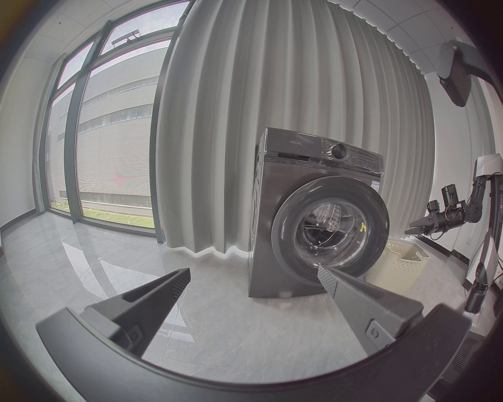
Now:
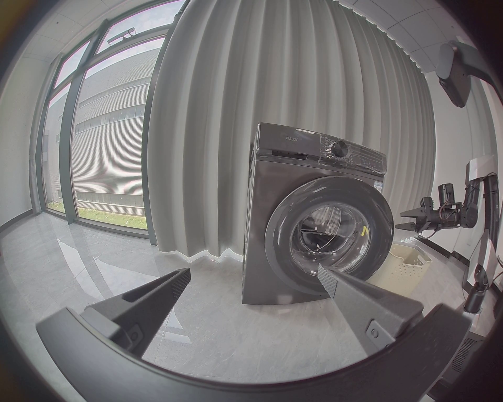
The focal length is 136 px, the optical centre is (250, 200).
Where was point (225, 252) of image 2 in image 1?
[230, 250]
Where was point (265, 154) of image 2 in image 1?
[271, 156]
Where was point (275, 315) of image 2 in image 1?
[280, 308]
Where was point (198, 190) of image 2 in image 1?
[206, 189]
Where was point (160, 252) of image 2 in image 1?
[168, 248]
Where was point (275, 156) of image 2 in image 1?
[280, 158]
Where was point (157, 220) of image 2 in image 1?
[164, 218]
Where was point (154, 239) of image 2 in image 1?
[161, 237]
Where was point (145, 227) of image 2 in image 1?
[151, 225]
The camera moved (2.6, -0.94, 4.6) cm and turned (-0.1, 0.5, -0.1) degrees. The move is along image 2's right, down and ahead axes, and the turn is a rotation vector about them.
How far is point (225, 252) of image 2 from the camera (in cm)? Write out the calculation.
Same point in image 1: (230, 250)
Lens distortion: small
With the camera's turn undone = (230, 250) rotated by (0.1, -0.5, 0.1) degrees = (229, 250)
Shift in x = 229 - 225 = 4 px, too small to triangulate
Depth by eye ≈ 101.0 cm
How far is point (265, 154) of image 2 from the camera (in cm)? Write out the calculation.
Same point in image 1: (271, 156)
Lens distortion: small
With the camera's turn undone = (271, 156) rotated by (0.1, -0.5, 0.1) degrees = (270, 156)
Shift in x = 270 - 265 = 5 px, too small to triangulate
Depth by eye ≈ 41.8 cm
